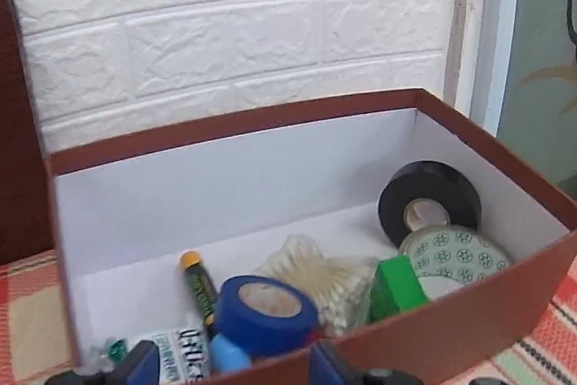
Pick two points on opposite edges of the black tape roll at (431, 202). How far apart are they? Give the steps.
Actual size ~ 4.6 cm
Edge pixels: (419, 160), (432, 224)
Size in pixels = sqrt((432 - 419)**2 + (224 - 160)**2) = 65 px
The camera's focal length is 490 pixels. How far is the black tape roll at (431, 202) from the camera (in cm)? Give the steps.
Depth = focal length * actual size / size in pixels = 490 * 4.6 / 65 = 34.7 cm
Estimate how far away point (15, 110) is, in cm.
33.5
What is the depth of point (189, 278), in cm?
32.8
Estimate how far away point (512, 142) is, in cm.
65.1
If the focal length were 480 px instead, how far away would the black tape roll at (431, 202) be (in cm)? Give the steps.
Depth = focal length * actual size / size in pixels = 480 * 4.6 / 65 = 34.0 cm
